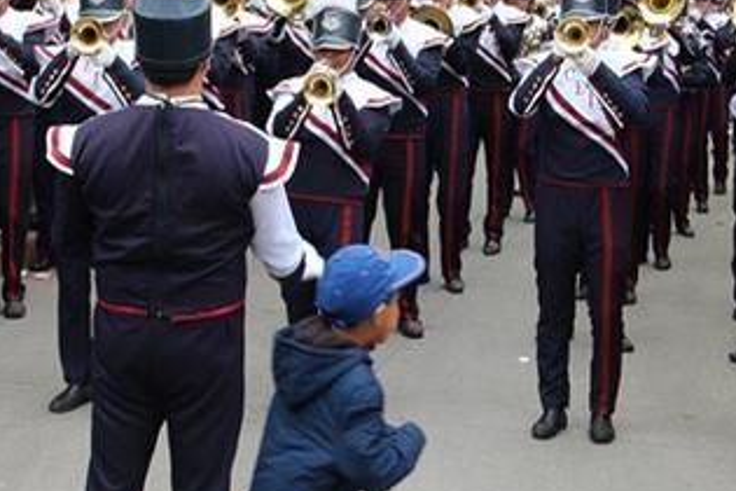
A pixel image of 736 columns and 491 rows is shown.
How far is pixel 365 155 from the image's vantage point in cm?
836

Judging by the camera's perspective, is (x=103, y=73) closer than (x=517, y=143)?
Yes

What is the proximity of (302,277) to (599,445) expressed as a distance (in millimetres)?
3045

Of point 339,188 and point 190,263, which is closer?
point 190,263

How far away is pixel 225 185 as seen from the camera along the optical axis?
16.2ft

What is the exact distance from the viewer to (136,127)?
4.96 metres

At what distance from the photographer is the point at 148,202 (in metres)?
4.94

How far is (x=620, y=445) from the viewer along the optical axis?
7903mm

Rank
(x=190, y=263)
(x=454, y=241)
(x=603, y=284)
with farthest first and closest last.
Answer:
(x=454, y=241) > (x=603, y=284) > (x=190, y=263)

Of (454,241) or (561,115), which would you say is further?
(454,241)

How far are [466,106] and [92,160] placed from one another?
6255mm

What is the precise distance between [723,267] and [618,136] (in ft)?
14.0

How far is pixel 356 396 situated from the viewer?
4537mm

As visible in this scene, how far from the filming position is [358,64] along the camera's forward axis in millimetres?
9878

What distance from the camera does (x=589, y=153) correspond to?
785 centimetres

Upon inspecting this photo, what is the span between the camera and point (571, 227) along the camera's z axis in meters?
7.85

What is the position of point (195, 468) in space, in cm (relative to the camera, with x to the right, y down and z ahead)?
(-51, 65, 513)

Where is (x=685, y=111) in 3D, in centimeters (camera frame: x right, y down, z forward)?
(220, -93, 1210)

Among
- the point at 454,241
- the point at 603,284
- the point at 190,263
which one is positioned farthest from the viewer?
the point at 454,241

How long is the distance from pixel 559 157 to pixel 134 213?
10.9ft

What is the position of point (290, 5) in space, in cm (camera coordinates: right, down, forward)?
(-50, -156, 1135)

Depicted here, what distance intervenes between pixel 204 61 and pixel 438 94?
595cm

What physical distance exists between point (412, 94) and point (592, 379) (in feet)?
8.37
